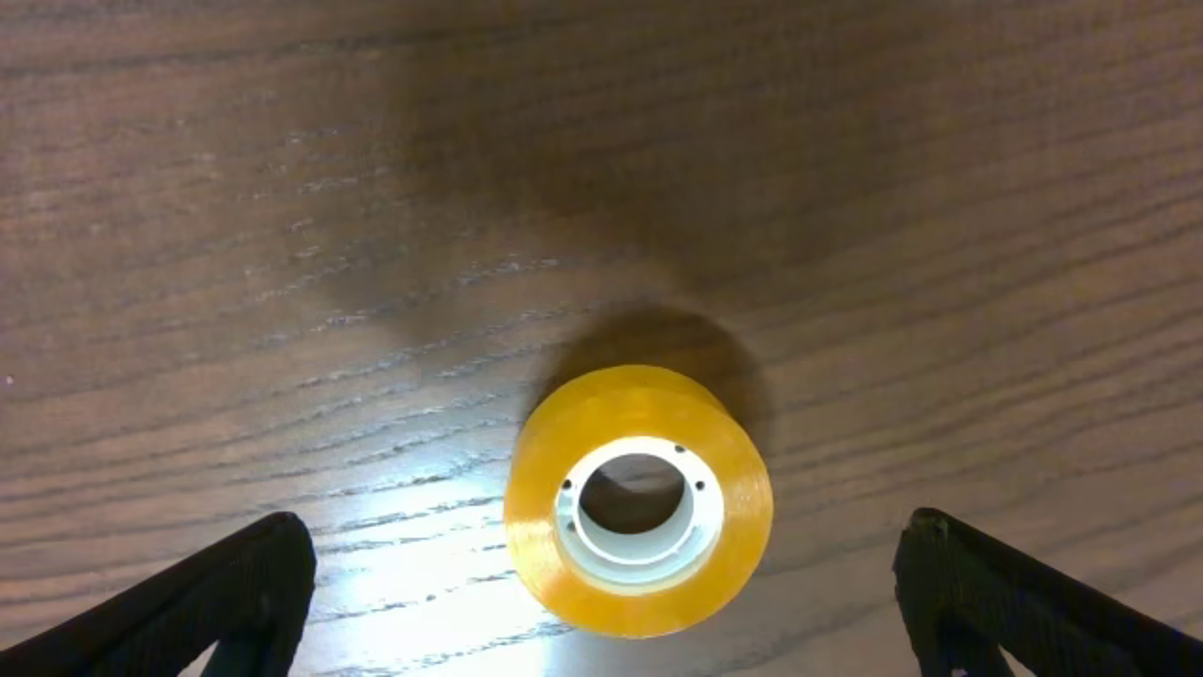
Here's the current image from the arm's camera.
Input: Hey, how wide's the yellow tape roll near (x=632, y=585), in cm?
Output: 5.5 centimeters
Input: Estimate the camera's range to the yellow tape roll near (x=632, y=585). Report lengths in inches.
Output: 5.1 inches
